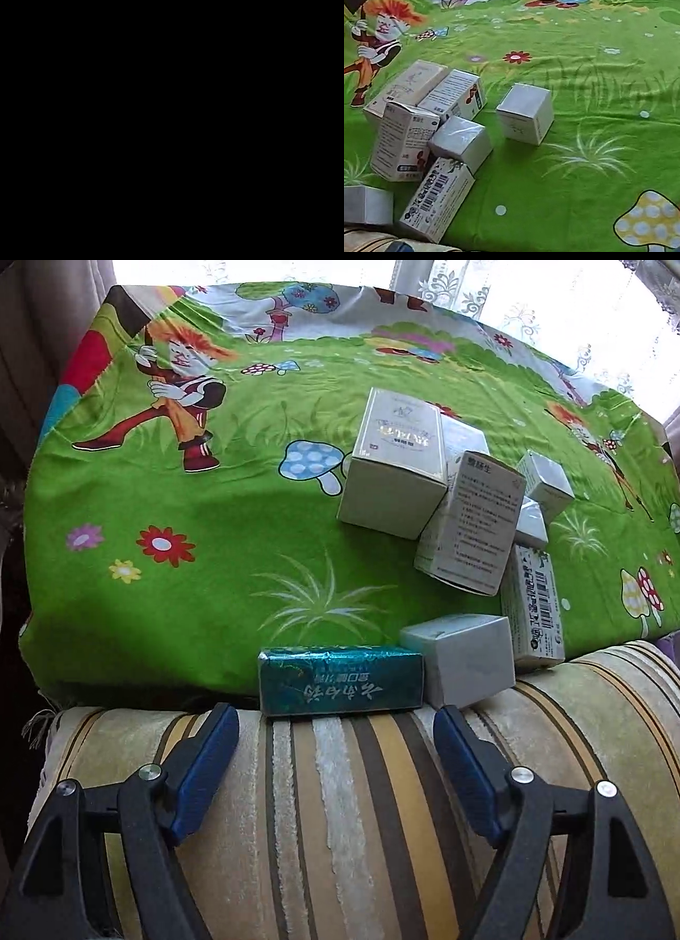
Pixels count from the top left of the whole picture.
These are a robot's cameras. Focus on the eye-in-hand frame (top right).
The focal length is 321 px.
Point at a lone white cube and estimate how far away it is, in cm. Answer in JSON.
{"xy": [525, 113], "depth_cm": 29.1}
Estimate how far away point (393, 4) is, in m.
0.521
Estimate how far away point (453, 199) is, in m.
0.273
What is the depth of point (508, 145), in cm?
32.4
